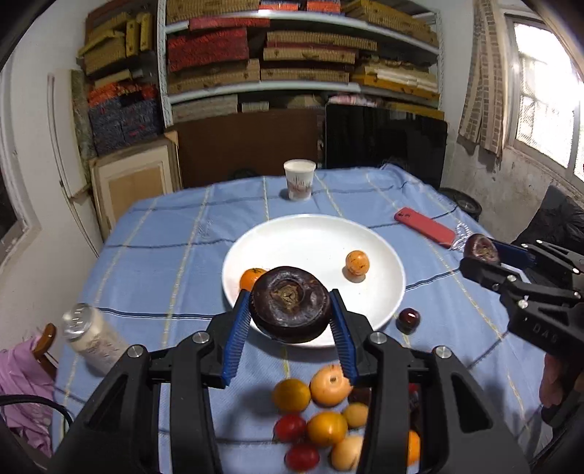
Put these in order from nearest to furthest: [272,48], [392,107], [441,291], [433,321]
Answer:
[433,321]
[441,291]
[272,48]
[392,107]

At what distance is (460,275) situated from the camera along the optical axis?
31.6cm

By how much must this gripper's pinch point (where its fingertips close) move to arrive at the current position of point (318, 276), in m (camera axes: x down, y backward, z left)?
(0.018, -0.197, -0.045)

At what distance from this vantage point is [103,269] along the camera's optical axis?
32.5 cm

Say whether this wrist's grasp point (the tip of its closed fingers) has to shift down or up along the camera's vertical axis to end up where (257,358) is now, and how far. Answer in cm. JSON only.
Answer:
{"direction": "down", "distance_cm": 10.2}

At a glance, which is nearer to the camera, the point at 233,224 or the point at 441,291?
the point at 441,291

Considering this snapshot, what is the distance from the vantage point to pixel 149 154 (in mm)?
1032

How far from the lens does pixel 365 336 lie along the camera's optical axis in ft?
0.247

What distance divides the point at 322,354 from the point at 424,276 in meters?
0.219

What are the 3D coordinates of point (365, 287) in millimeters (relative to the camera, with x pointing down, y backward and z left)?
(68, -306, -111)

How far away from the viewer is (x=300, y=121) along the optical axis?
1.171m

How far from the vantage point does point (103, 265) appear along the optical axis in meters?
0.331

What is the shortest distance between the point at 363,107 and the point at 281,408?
137.2 cm

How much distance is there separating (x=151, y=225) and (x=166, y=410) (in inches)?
15.95

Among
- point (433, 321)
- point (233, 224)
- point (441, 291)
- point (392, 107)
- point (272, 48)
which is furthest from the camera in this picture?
point (392, 107)

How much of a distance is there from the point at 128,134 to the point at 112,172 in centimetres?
26.6

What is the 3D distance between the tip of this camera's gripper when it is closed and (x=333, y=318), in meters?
0.038

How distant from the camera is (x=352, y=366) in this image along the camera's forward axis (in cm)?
6.2

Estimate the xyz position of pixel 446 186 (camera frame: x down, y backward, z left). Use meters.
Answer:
(-0.445, -1.468, -1.285)

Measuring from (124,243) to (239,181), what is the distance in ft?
1.158

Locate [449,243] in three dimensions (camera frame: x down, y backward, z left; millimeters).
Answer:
(6, -378, -333)

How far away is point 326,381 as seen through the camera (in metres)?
0.186

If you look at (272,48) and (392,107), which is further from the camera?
(392,107)

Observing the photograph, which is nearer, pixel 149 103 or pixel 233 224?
pixel 233 224

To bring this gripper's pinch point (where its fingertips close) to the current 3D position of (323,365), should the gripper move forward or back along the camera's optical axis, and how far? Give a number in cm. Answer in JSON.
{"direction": "forward", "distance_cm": 9.3}

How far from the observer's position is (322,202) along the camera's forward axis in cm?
51.9

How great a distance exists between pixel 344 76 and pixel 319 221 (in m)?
1.179
